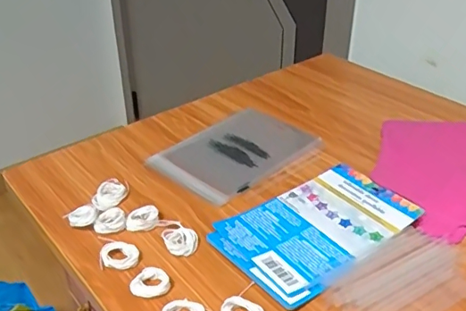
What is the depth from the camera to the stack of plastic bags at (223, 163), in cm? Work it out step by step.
Edge pixels: (146, 163), (320, 140)
Real size across the line of sight ≈ 21.4 cm
Apparent size = √((320 − 146)² + (163 − 140)²) = 176 px
Focal length ≈ 510 px
Depth = focal length × real size / apparent size = 510 × 21.4 / 176 = 62.0 cm
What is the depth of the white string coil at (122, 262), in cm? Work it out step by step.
Edge pixels: (99, 255), (140, 255)
Real size across the line of sight ≈ 3.7 cm
Apparent size = 140 − 99 = 41 px
Depth = focal length × real size / apparent size = 510 × 3.7 / 41 = 46.0 cm
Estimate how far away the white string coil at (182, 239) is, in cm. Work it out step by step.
Edge pixels: (161, 237), (198, 237)
Real size across the line of sight ≈ 3.4 cm
Apparent size = 198 − 161 = 37 px
Depth = focal length × real size / apparent size = 510 × 3.4 / 37 = 46.9 cm
